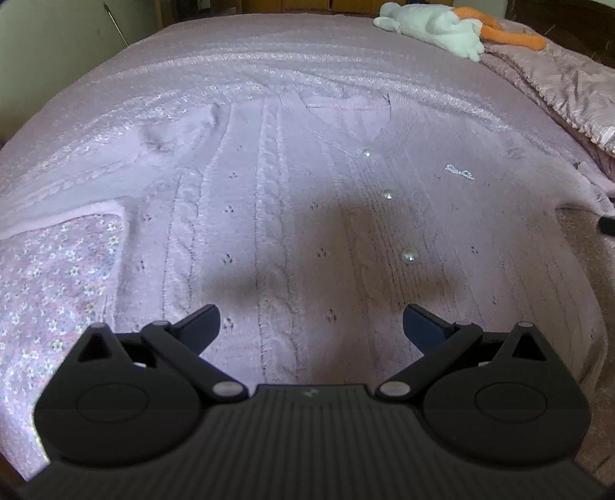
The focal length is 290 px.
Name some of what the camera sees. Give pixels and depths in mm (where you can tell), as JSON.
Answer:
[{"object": "pink cable-knit cardigan", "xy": [276, 215]}, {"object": "small glittery bow motif", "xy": [462, 173], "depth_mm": 294}, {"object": "rumpled pink quilt", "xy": [558, 81]}, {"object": "bed", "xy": [270, 49], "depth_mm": 566}]

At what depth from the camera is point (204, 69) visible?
1.555 ft

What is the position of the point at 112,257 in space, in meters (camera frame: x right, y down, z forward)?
(-0.169, 0.016, 0.201)

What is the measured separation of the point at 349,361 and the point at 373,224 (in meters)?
0.116

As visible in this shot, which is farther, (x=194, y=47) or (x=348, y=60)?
(x=194, y=47)

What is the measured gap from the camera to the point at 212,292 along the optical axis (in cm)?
19.1

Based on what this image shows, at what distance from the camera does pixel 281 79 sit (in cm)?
43.4

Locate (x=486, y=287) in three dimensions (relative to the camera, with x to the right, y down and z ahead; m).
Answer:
(0.147, 0.040, 0.203)

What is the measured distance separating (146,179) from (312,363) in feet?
0.799

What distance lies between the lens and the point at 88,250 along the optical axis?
20.3 centimetres

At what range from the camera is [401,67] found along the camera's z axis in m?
0.535

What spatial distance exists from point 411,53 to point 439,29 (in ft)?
0.950

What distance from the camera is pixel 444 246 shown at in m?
0.227

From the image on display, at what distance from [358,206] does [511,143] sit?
0.341 metres

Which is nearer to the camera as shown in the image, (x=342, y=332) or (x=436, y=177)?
(x=342, y=332)

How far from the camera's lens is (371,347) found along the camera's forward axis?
17.4cm

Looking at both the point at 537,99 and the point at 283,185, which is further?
the point at 537,99

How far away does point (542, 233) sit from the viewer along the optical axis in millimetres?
249
